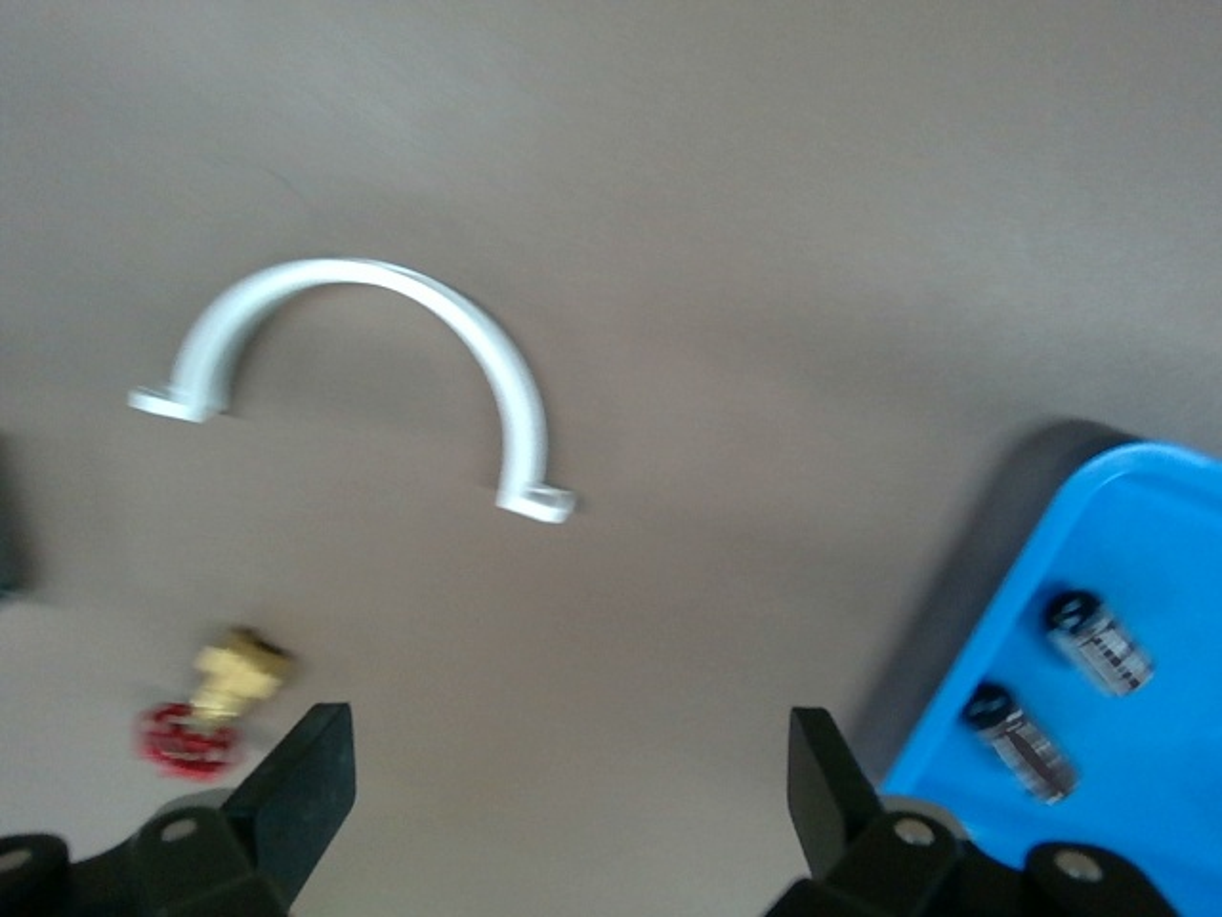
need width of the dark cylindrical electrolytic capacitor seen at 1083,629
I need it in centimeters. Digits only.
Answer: 2.7
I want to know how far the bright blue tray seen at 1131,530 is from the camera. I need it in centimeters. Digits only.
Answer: 35.6
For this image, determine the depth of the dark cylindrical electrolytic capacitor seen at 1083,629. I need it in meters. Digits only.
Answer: 0.344
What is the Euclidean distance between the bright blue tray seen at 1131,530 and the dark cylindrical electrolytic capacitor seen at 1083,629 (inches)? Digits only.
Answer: 2.2
